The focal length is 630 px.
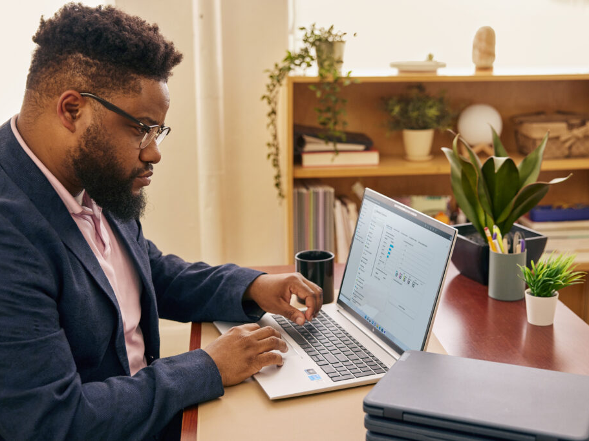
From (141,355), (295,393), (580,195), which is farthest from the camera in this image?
(580,195)

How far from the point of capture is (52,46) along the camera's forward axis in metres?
1.09

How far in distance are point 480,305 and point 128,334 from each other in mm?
777

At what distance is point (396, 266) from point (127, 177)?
0.52 m

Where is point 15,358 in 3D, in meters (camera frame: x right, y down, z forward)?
(-0.39, 0.19, 0.90)

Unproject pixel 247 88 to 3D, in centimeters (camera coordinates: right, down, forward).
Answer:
(-20, -56, 268)

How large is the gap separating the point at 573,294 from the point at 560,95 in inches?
37.4

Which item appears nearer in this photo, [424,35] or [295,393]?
[295,393]

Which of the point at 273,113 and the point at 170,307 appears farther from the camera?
the point at 273,113

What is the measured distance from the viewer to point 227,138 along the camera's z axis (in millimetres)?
2734

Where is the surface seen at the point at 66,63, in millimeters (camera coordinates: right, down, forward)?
(-384, -265, 1078)

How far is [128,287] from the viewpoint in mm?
1321

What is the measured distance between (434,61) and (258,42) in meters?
0.73

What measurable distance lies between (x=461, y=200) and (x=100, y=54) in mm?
944

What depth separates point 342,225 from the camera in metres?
2.63

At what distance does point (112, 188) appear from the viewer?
1158mm

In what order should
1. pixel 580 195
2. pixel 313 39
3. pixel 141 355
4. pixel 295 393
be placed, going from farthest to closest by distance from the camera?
pixel 580 195 → pixel 313 39 → pixel 141 355 → pixel 295 393

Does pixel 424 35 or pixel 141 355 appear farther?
pixel 424 35

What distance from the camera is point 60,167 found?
1118 mm

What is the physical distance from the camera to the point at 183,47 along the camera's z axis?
256cm

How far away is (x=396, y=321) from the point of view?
1144mm

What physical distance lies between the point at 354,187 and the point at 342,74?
0.49 meters

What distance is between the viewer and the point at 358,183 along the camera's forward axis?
2756 millimetres
